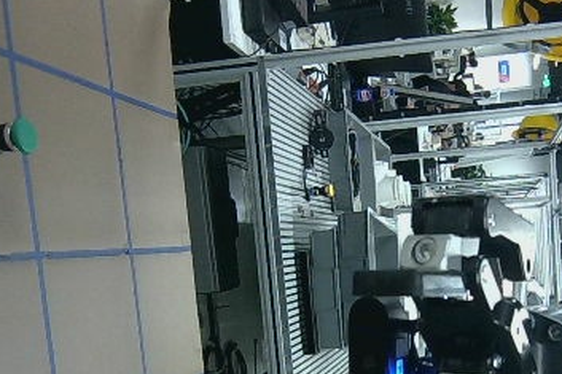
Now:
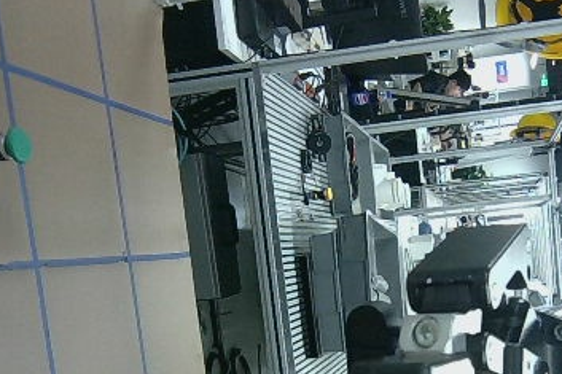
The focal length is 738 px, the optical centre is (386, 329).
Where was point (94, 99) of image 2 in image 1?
[100, 90]
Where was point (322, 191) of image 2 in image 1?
[323, 187]
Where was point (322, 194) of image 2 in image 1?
[323, 191]
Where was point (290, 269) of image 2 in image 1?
[290, 265]
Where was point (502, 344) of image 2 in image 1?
moved
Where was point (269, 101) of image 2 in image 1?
[273, 95]
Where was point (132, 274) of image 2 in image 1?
[134, 267]
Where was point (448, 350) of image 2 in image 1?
moved
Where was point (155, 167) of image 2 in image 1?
[158, 160]
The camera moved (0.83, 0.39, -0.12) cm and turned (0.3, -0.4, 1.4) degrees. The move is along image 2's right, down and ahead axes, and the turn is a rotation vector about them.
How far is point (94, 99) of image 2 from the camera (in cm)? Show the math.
Same point in image 1: (100, 90)
Lens distortion: small
Corrected for the turn = (100, 90) rotated by (-0.3, 0.4, -1.4) degrees = (101, 102)
Parallax in x = 101 - 94 = 7 px, too small to triangulate
Estimated depth: about 109.0 cm
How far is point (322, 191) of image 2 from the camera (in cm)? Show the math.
Same point in image 1: (323, 187)
Lens distortion: small
Corrected for the turn = (323, 187) rotated by (-0.3, 0.4, -1.4) degrees = (325, 193)
Parallax in x = 325 - 322 = 3 px, too small to triangulate
Estimated depth: about 253.7 cm
